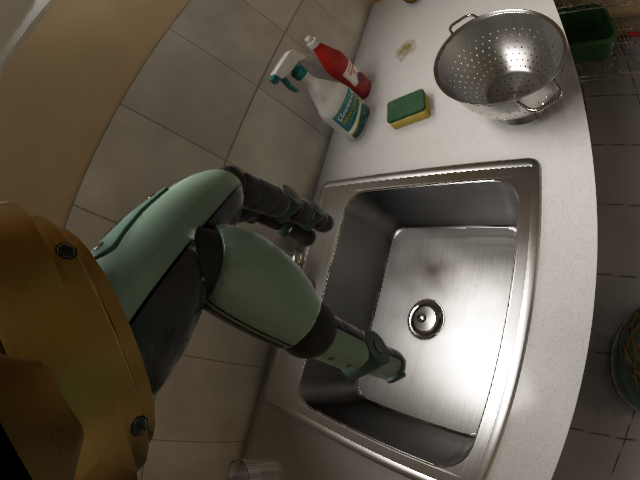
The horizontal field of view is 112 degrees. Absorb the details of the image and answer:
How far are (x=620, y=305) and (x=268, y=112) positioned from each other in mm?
1359

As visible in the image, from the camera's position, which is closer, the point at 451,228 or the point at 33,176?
the point at 33,176

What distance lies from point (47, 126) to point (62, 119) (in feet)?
0.098

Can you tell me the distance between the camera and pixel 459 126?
56.9cm

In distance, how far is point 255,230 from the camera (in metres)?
0.696

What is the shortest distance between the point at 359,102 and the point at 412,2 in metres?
0.466

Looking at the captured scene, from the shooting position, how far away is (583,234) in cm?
35.5

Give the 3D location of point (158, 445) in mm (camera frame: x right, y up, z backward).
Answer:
(-333, -424, -523)

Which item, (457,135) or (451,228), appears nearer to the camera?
(457,135)

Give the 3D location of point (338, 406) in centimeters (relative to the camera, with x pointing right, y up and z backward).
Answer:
(3.9, -34.8, -62.2)

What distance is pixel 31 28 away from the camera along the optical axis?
0.353 meters

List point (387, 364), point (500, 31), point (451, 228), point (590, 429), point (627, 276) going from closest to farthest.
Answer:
point (387, 364) → point (500, 31) → point (451, 228) → point (590, 429) → point (627, 276)

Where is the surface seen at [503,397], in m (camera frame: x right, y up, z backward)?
(0.250, -0.215, -0.361)

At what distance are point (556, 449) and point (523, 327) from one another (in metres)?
0.180

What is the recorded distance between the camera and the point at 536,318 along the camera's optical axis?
371mm

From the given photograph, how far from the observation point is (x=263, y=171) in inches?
27.78

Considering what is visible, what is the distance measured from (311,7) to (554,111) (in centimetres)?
72.2

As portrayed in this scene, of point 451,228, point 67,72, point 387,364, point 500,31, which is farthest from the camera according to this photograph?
point 451,228

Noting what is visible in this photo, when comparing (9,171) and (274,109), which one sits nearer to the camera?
(9,171)

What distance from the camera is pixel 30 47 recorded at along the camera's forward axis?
0.340 meters

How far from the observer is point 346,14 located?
0.892 metres

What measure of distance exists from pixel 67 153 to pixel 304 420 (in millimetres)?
659

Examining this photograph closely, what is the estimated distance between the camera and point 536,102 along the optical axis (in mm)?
374
